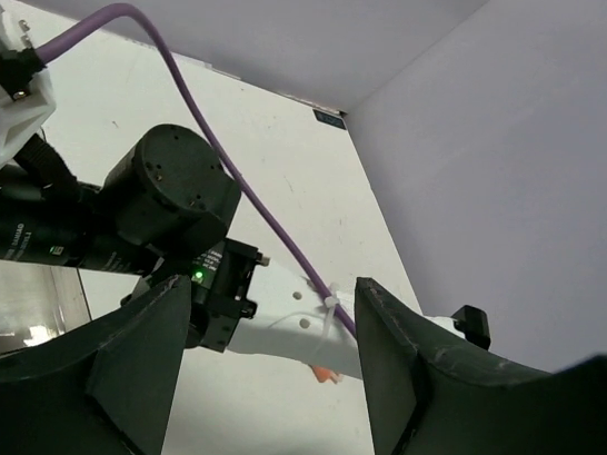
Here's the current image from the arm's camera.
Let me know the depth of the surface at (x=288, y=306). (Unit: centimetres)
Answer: Around 31.5 cm
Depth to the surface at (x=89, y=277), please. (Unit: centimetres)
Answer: Around 45.7 cm
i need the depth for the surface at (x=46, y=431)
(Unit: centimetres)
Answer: Around 6.0 cm
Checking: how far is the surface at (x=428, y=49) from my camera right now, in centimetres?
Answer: Around 97.1 cm
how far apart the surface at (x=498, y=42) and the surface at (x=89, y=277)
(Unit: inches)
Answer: Around 33.5 in
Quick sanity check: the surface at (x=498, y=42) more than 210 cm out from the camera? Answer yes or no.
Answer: No
